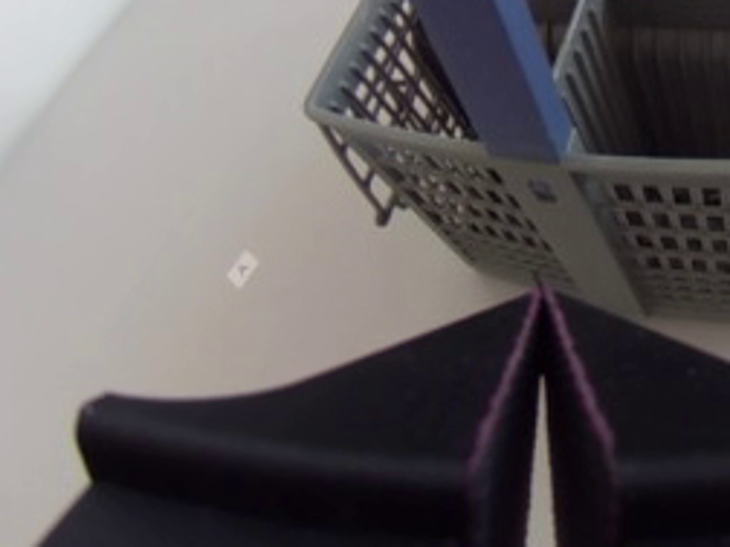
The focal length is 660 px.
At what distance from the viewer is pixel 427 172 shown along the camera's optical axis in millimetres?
182

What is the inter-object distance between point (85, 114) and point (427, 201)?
436 mm

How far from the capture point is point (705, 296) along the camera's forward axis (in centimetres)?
18.7

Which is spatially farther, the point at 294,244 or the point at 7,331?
the point at 7,331

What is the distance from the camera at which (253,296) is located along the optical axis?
33.6cm

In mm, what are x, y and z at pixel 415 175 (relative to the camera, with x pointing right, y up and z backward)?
(15, 28, -188)

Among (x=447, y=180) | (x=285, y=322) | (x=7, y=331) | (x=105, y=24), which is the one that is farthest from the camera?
(x=105, y=24)

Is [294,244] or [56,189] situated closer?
[294,244]

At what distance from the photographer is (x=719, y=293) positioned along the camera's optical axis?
181mm

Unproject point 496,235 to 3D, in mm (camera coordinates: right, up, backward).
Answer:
(42, 12, -206)

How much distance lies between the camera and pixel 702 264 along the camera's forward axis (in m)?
0.17

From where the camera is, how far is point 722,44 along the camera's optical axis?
0.517 ft

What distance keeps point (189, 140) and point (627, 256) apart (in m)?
0.33

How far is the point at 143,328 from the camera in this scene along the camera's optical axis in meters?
0.37

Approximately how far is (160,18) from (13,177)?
209 millimetres

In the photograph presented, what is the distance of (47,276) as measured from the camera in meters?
0.46

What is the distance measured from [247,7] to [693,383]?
47.3 cm

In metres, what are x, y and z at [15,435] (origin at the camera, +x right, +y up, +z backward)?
(-0.249, -0.123, -0.407)

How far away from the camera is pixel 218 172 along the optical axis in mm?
392

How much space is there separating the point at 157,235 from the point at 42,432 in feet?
0.52

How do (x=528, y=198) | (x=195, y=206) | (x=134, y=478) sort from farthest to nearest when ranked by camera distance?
(x=195, y=206) → (x=528, y=198) → (x=134, y=478)

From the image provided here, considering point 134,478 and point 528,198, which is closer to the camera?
point 134,478

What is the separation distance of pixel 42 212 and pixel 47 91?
16.1cm
